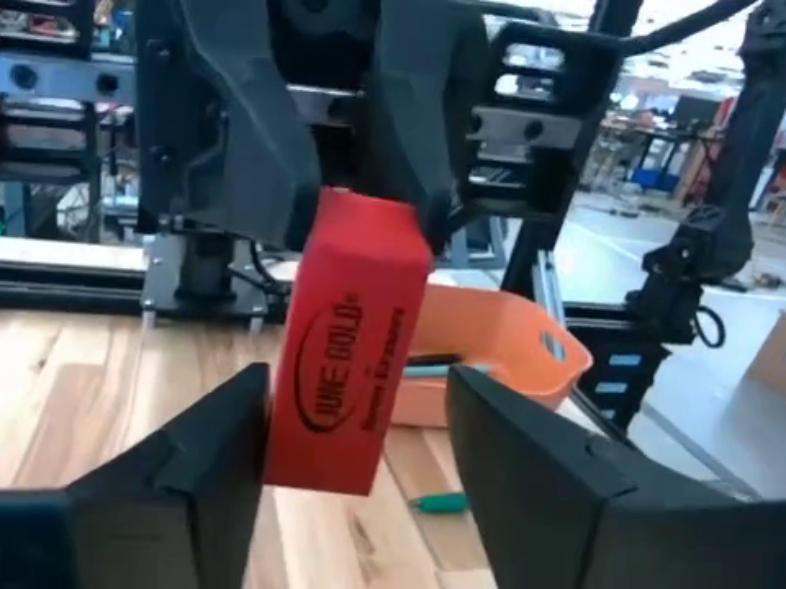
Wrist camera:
Judging by the wrist camera, the tool tip reaches alignment with the red rectangular eraser by moving up.
The left-right offset of the red rectangular eraser with respect to the end effector is 0.6 cm left.
